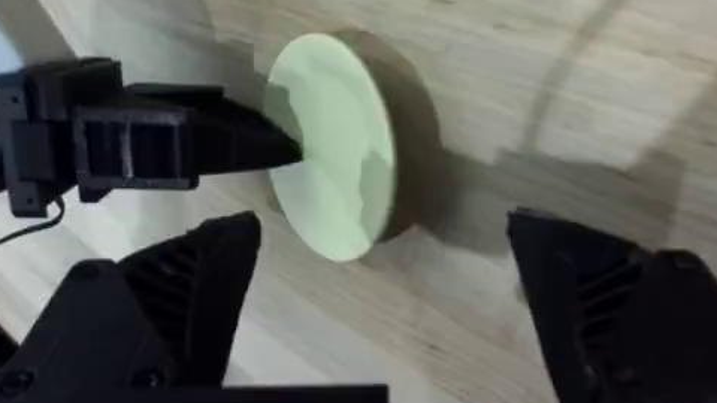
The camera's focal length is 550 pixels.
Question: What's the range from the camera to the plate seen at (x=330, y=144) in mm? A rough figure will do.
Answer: 278

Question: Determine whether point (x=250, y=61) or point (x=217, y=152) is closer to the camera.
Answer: point (x=217, y=152)

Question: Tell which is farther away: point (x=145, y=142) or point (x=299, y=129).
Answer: point (x=299, y=129)

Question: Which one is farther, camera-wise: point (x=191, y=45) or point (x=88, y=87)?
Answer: point (x=191, y=45)

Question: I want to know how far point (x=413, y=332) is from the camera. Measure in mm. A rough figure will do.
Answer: 297

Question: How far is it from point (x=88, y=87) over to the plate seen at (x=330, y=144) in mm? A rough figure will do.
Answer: 118

